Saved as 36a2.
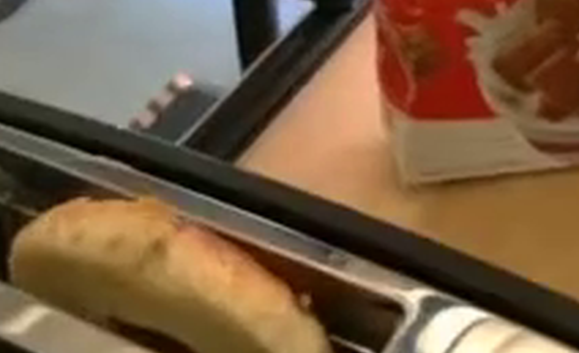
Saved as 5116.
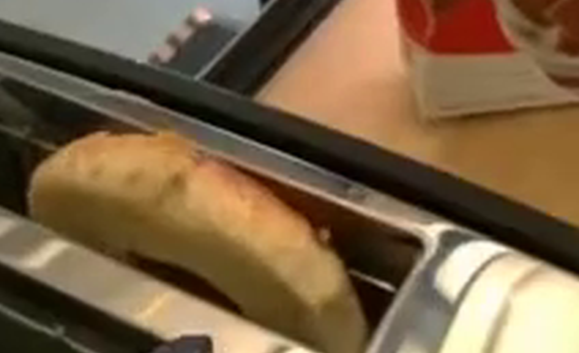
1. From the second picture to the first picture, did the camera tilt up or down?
up
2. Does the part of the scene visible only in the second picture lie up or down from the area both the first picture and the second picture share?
down
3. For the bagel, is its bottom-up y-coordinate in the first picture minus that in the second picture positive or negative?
negative
